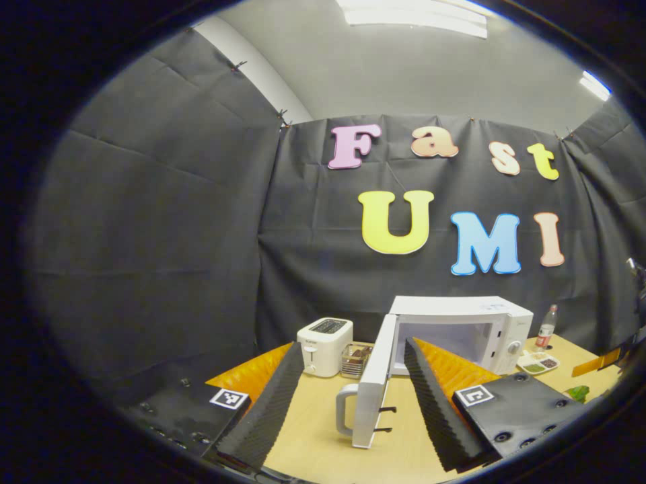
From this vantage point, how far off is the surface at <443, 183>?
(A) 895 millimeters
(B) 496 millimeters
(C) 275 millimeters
A
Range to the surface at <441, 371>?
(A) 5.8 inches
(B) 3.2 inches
B
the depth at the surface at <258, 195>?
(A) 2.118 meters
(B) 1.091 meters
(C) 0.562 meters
B
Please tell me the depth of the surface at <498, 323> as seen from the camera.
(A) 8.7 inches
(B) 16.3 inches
B
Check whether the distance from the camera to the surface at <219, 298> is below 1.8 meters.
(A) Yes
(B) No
A
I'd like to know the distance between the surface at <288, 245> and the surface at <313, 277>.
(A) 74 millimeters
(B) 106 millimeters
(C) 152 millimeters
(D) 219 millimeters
D
